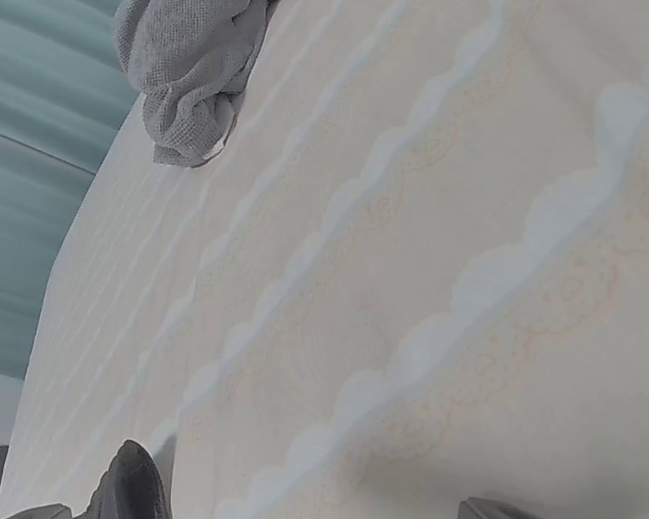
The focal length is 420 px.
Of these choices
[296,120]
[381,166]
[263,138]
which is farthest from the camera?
[263,138]

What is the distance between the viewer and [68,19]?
1.19m

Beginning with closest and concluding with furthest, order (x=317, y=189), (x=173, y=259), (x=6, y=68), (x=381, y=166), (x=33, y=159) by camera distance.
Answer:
(x=381, y=166)
(x=317, y=189)
(x=173, y=259)
(x=6, y=68)
(x=33, y=159)

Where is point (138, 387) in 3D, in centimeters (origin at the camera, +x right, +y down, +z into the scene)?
(-13.6, 9.4, 28.3)

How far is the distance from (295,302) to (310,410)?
0.05 m

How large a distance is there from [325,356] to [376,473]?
0.05 m

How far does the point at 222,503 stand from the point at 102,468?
0.19 m

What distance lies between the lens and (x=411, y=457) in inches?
4.44

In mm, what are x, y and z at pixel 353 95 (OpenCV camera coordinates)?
(16, -83, 211)

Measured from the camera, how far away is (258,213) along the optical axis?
0.784ft

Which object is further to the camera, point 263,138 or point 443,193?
point 263,138

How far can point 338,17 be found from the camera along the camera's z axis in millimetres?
263

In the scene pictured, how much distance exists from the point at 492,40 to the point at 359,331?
0.12 metres

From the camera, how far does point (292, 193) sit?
219 millimetres

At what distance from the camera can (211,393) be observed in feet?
0.67

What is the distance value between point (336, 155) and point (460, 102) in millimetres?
66

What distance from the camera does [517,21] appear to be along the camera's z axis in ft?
0.47

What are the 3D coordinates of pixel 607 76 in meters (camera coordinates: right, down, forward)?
(0.084, -0.054, 0.110)

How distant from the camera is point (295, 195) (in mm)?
217

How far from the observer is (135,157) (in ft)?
2.25

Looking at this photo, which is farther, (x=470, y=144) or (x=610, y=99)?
(x=470, y=144)

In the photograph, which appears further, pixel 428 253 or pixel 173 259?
pixel 173 259

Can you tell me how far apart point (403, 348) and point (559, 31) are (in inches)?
4.67
